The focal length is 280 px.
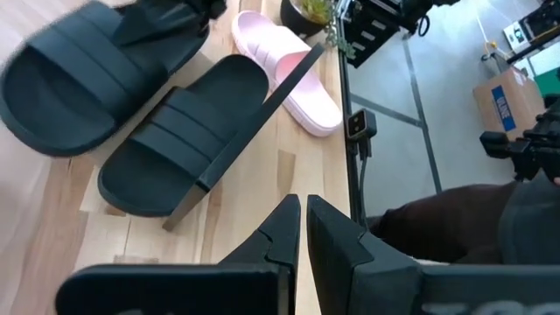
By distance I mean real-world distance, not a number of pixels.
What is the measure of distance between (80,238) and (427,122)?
2.438 meters

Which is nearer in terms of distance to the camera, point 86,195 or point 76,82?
point 76,82

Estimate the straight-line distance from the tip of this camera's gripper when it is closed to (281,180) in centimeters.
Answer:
30.8

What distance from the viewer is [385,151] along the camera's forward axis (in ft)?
6.161

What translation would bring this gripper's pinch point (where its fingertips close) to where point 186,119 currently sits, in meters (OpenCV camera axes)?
(-0.103, -0.059, 0.166)

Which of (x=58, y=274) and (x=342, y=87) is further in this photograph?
(x=342, y=87)

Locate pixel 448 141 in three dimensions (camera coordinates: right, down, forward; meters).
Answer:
(1.360, -0.155, 2.301)

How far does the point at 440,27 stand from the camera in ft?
10.458

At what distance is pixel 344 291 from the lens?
0.064m

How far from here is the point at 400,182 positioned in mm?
1827

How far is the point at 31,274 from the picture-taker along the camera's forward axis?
25.7cm

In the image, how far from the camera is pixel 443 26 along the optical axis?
323.8cm

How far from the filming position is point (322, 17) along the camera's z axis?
1.685 feet

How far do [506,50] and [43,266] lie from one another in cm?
515.3

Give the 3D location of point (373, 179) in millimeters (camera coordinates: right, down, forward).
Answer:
(554, 119, 1719)

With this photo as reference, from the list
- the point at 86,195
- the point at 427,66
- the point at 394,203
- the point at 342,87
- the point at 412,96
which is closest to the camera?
the point at 86,195

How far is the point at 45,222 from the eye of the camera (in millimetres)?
274

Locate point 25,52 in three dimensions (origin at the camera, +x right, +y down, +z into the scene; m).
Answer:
(-0.224, -0.094, 0.246)

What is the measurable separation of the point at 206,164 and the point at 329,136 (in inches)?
10.75

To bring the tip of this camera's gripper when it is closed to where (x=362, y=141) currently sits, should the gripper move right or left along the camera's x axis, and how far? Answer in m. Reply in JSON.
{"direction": "right", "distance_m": 0.129}

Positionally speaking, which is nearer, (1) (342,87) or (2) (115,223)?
(2) (115,223)

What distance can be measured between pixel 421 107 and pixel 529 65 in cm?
238.2

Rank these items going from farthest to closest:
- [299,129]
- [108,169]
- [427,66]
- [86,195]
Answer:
[427,66]
[299,129]
[86,195]
[108,169]

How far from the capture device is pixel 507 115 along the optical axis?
259.8cm

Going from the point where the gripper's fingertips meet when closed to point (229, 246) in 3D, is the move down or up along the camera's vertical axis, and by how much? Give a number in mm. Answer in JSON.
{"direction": "down", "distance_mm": 86}

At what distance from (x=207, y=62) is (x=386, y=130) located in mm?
1791

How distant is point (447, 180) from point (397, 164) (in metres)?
0.501
